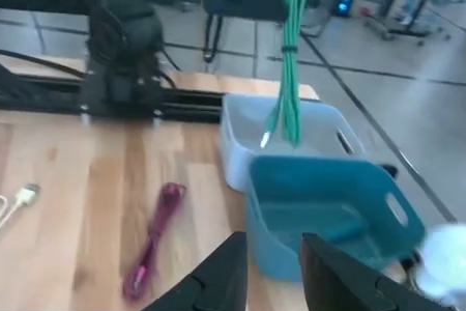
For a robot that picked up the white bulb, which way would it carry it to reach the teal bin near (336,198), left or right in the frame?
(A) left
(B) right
A

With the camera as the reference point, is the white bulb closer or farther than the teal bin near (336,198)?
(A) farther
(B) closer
B

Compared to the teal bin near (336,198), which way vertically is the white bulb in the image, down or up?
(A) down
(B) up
A

